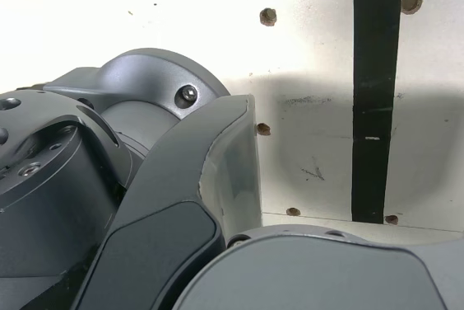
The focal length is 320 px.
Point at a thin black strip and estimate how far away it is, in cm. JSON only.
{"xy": [377, 0], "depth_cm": 14.1}
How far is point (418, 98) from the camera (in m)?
0.161
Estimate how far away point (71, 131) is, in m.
0.112
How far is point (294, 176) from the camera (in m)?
0.208
